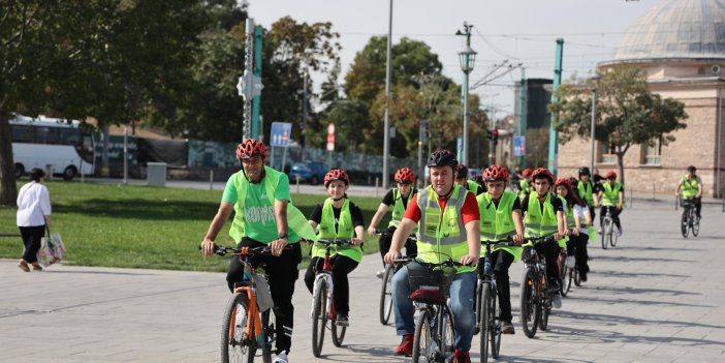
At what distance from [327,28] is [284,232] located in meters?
57.5

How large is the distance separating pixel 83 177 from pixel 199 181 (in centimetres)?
937

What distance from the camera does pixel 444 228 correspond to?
25.8 feet

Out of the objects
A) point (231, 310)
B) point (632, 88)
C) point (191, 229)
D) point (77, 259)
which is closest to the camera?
point (231, 310)

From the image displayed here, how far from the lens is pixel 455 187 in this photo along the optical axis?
790cm

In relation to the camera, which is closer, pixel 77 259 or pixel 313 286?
pixel 313 286

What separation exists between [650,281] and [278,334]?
35.1 ft

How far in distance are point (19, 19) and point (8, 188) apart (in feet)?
16.4

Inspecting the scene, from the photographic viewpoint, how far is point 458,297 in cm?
791

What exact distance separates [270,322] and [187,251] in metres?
11.7

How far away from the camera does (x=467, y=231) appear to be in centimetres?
782

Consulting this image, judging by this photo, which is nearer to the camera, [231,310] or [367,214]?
[231,310]

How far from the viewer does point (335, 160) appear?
7538cm

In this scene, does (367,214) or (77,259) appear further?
(367,214)

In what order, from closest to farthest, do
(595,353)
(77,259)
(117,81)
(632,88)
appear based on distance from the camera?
(595,353) → (77,259) → (117,81) → (632,88)

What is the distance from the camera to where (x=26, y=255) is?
1673cm

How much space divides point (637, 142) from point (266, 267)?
55.5 metres

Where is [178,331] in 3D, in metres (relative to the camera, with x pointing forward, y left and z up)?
(10.95, 1.68, -1.37)

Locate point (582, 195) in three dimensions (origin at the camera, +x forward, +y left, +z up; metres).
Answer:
(20.16, -3.71, -0.24)

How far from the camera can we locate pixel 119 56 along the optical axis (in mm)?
32094

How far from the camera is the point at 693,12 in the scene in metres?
79.1

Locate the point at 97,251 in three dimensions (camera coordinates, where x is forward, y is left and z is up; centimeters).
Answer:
(2003, 443, -117)

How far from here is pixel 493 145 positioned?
4934cm
